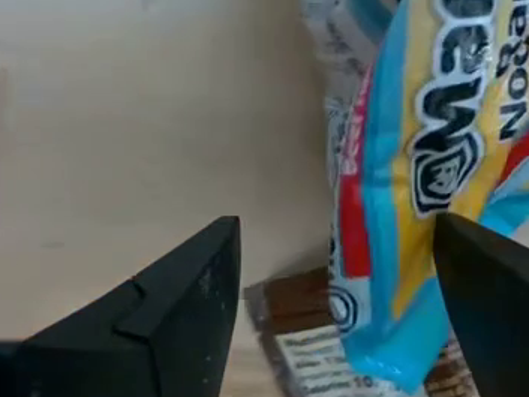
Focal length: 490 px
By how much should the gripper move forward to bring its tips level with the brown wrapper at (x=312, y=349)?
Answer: 2.2 cm.
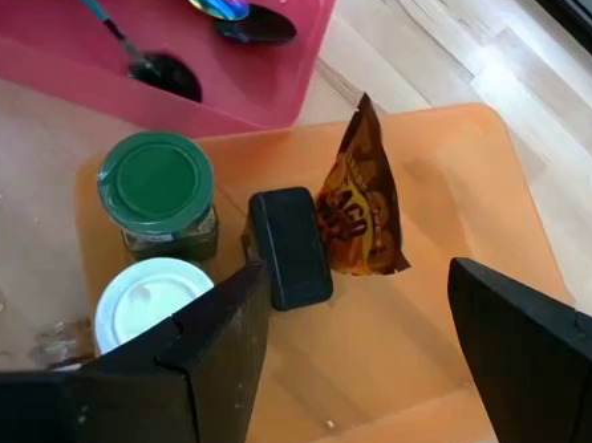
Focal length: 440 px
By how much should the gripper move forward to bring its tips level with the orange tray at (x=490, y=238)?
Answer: 19.8 cm.
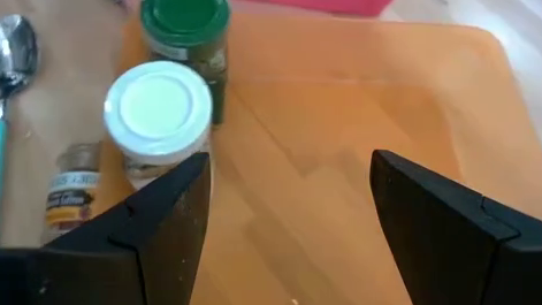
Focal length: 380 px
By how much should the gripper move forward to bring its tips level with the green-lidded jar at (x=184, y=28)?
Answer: 8.4 cm.
